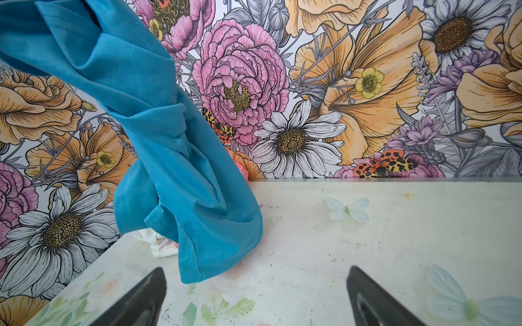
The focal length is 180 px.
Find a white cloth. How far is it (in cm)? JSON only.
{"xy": [164, 247], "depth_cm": 53.8}
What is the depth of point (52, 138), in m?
0.59
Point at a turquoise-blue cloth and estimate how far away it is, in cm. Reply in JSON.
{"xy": [183, 193], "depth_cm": 24.7}
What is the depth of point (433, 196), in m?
0.43
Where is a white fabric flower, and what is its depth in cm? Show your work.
Pixel: (287, 154)
Opposite edges: (254, 133), (341, 146)
Size in pixels = sqrt((341 - 254)^2 + (146 - 133)^2) = 88 px
Physical size ≈ 28.8 cm
Depth = focal length * physical size / size in pixels = 180 * 28.8 / 88 = 58.9 cm
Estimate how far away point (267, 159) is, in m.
0.69
